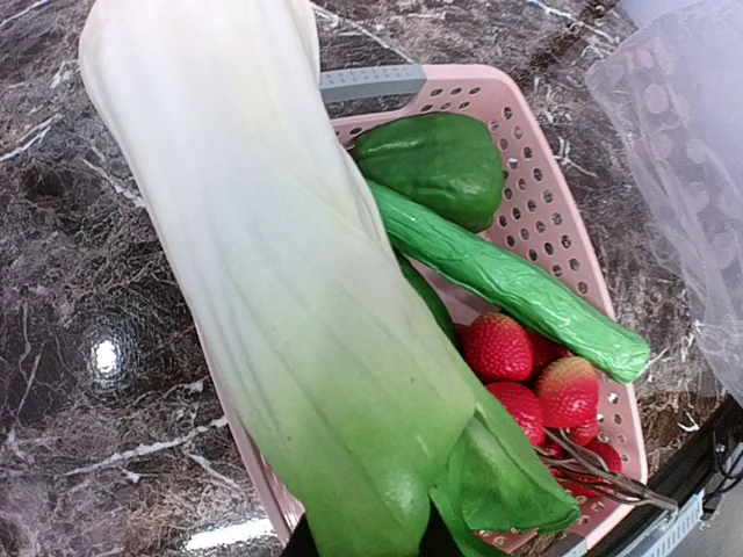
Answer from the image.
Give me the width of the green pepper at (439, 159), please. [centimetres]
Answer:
about 8.0 cm
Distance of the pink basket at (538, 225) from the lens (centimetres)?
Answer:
about 22.2 cm
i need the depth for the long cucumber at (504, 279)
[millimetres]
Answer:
about 188 mm
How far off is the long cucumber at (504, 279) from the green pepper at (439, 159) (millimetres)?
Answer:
about 73 mm
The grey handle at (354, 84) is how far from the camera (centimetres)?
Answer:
about 18.3 cm
